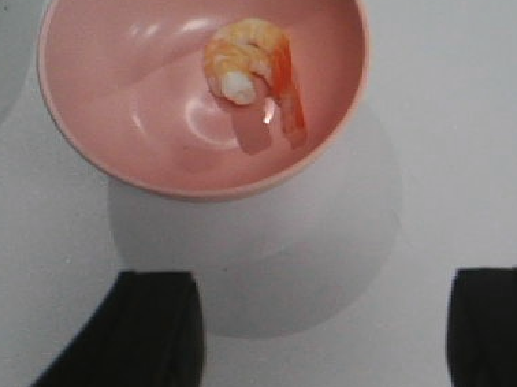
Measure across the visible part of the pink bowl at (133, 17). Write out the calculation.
Real span ≈ 13.2 cm
Edge pixels: (38, 55), (367, 55)
Span in the image = 367 − 38 = 329 px
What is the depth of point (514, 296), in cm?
9.9
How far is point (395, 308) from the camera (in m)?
0.299
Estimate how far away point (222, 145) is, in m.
0.311
